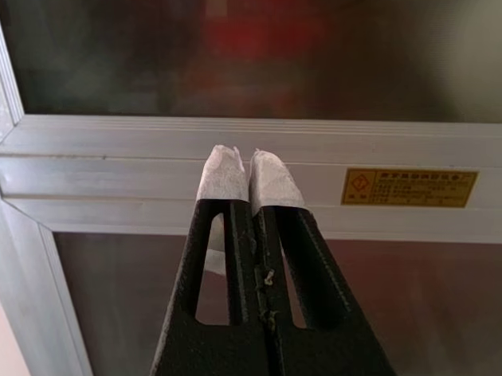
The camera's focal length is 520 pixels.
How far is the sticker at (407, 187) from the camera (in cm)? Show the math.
Real size ≈ 9.0 cm
Edges: (344, 185), (471, 189)
Size in the image = √((471 - 344)² + (189 - 185)²) = 127 px
Distance from the camera = focal length × real size / size in the image = 520 × 9.0 / 127 = 36.9 cm
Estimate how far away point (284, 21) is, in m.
0.315
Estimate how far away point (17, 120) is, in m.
0.367
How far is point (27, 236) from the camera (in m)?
0.433
